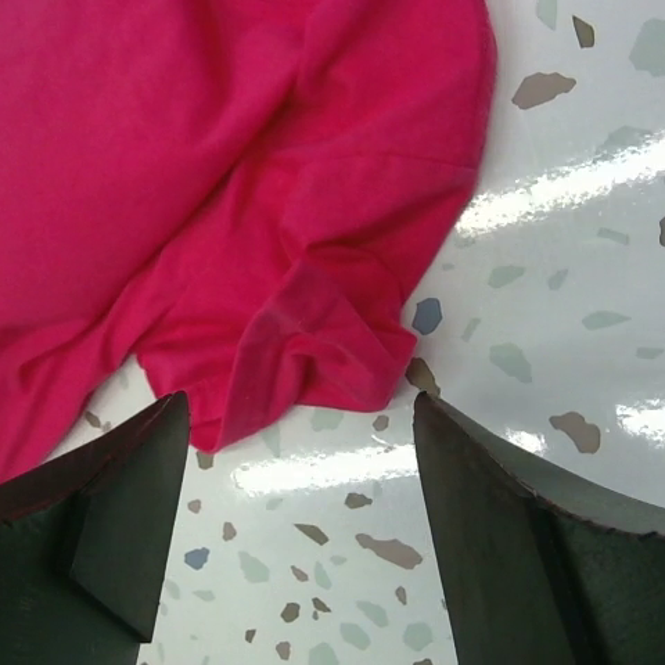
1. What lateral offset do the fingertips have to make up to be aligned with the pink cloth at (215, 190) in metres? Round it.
left by 0.04 m
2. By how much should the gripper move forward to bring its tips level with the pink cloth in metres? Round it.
about 0.13 m
